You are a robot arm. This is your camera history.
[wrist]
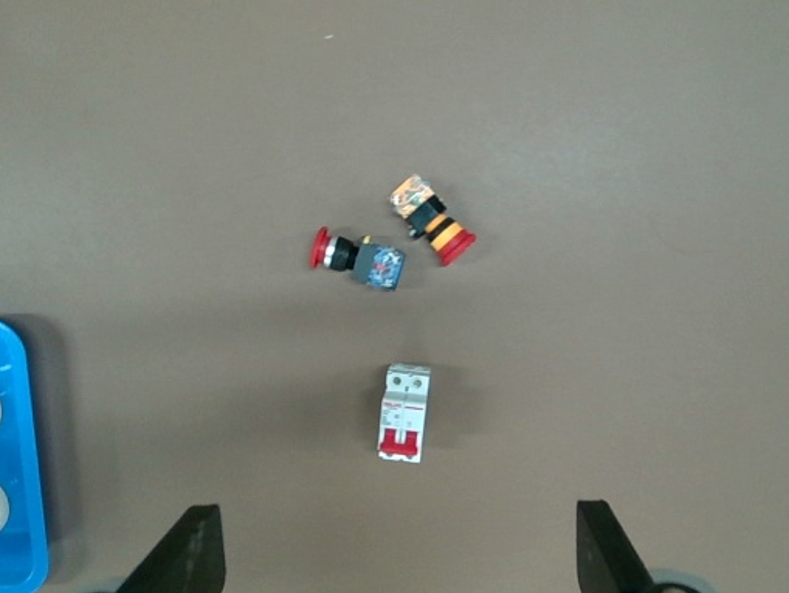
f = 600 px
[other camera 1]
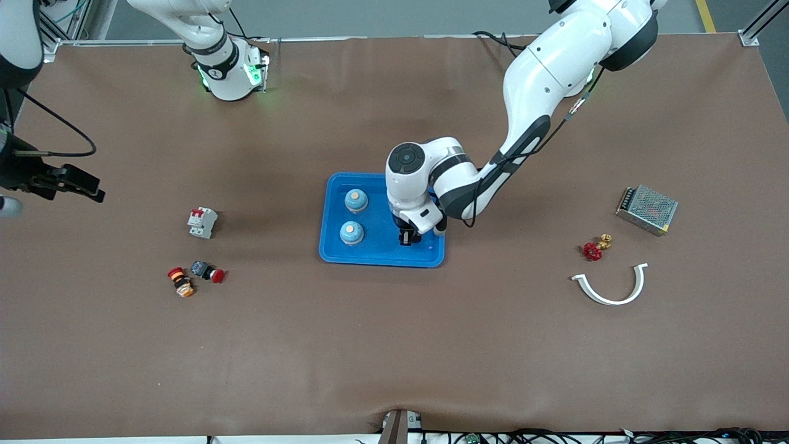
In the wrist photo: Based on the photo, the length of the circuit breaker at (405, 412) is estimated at 7.8 centimeters.
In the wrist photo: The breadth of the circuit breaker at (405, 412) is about 3.6 centimeters.
